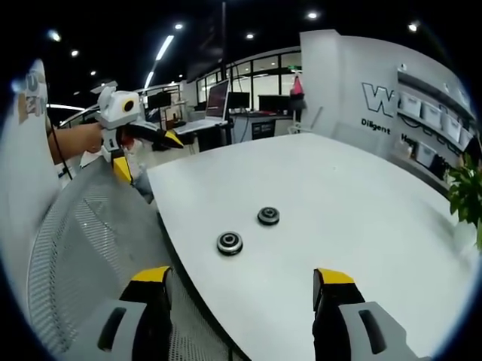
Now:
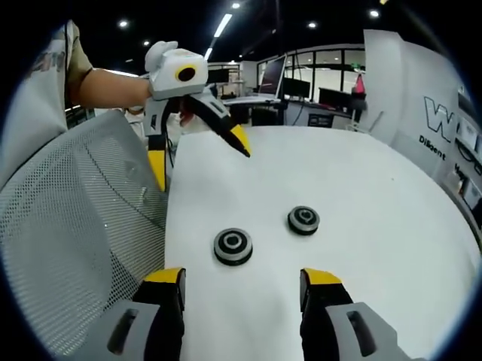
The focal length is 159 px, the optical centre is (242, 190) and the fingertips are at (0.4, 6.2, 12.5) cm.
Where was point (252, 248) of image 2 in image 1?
[242, 241]
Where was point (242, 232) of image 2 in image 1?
[233, 233]
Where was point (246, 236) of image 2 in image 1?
[236, 235]
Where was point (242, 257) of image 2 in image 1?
[237, 249]
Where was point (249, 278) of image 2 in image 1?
[244, 264]
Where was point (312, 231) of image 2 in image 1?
[276, 221]
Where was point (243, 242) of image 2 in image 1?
[236, 239]
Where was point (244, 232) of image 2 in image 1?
[234, 232]
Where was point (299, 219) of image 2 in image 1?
[265, 215]
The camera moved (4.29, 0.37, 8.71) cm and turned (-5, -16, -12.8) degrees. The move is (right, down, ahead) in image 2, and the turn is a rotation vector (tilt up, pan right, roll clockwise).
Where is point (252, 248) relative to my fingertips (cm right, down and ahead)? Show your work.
Match in image 1: (242, 241)
Lens distortion: too large to triangulate
Estimated depth: about 16.8 cm
Right of the camera: about 1.1 cm
Down from the camera: about 6.4 cm
Offset = (right, down, depth) - fingertips = (1.1, 6.4, 16.8) - (0.4, 6.2, 12.5) = (0.7, 0.2, 4.3) cm
Is that point where the fingertips would close? no
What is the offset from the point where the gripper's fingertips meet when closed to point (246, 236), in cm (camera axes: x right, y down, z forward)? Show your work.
Match in image 1: (236, 235)
Lens distortion: small
With the camera's turn undone = (236, 235) rotated by (5, 16, 12.8) degrees = (272, 224)
Parallax in x = 272 - 246 = 26 px
Pixels from centre = 272 - 242 = 30 px
Depth = (focal length * move right - pixels from centre * move ahead) / parallax = (159 * 4.29 - 30 * 8.71) / 26 = (682.11 - 261.3) / 26 = 420.81 / 26 = 16.2 cm
Right of the camera = (x - centre x) * depth / focal length = (246 - 242) * 16.2 / 159 = 0.4 cm
Down from the camera = (y - centre y) * depth / focal length = (236 - 190) * 16.2 / 159 = 4.7 cm
Offset = (right, down, depth) - fingertips = (0.4, 4.7, 16.2) - (0.4, 6.2, 12.5) = (0.0, -1.5, 3.7) cm
Is that point where the fingertips would close? no
